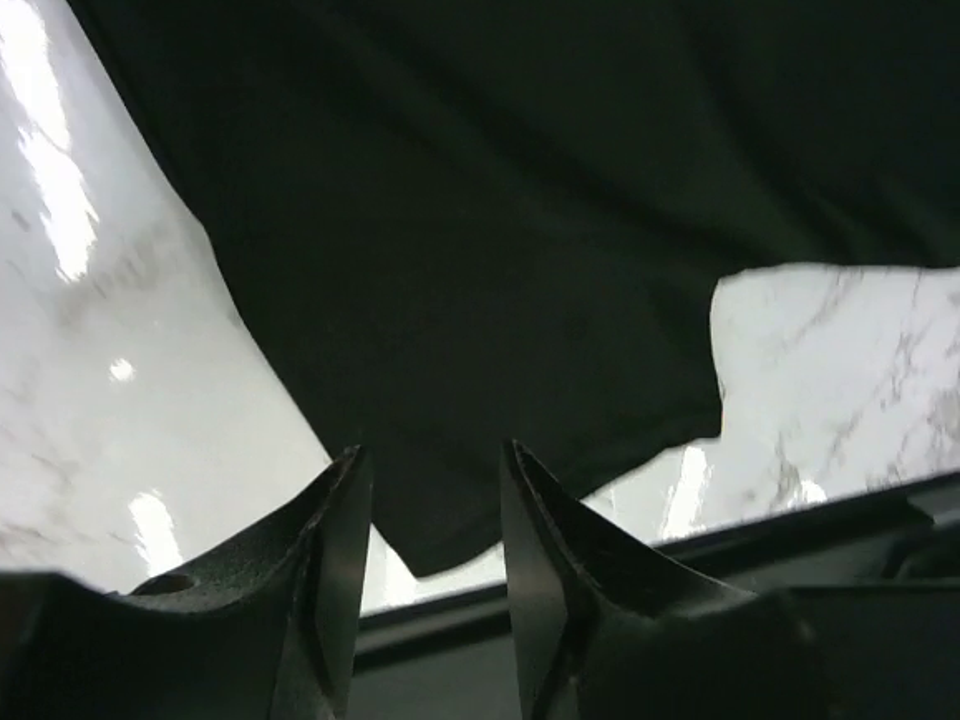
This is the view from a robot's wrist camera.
Seen from the wrist camera, the black fabric at x=475, y=196 is offset from the fingertips by 12 millimetres to the right.
Along where the gripper points, the separation between its tips and the black fabric at x=475, y=196 is 82 millimetres.
